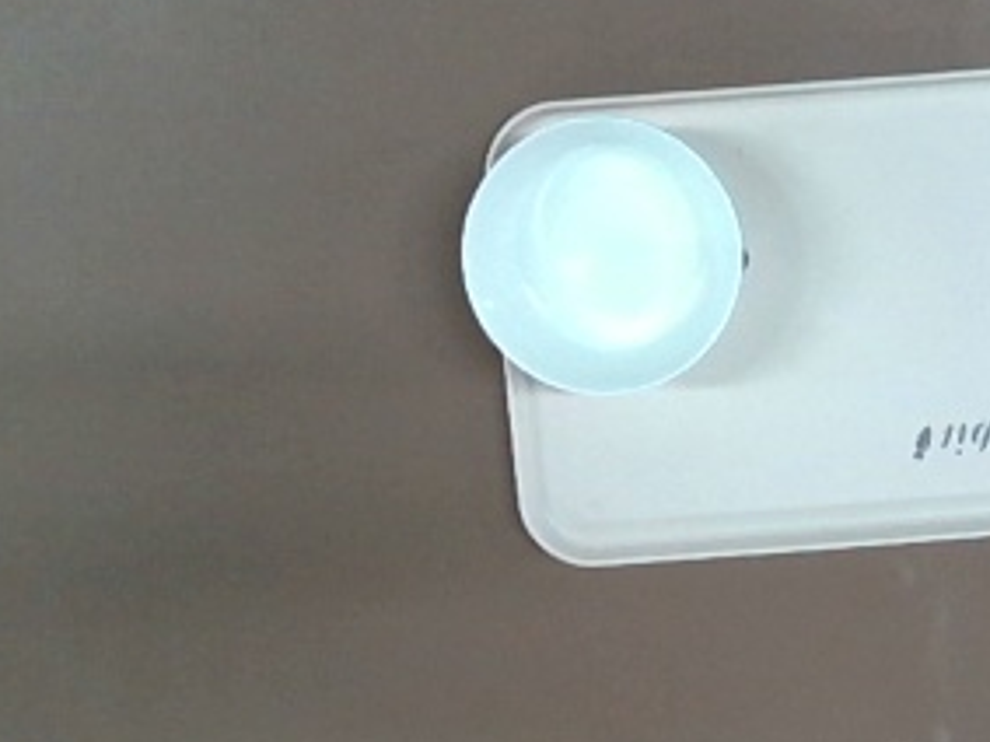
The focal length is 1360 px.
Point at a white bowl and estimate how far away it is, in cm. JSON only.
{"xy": [599, 232], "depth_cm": 60.8}
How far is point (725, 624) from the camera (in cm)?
65.8
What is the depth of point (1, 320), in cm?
63.2
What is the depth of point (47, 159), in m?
0.62
